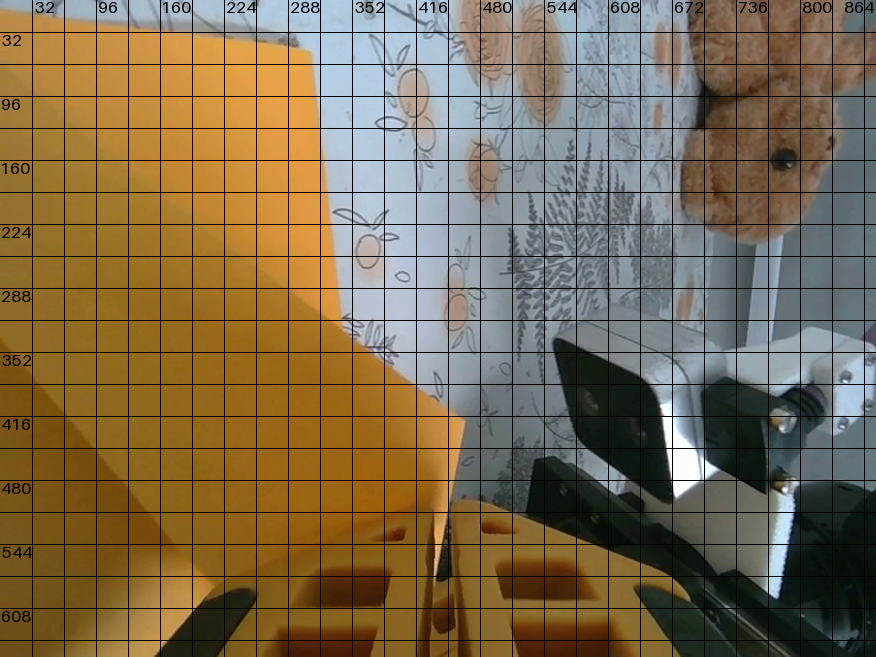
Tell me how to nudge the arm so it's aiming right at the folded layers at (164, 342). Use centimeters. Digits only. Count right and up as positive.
(-3.5, 4.2)
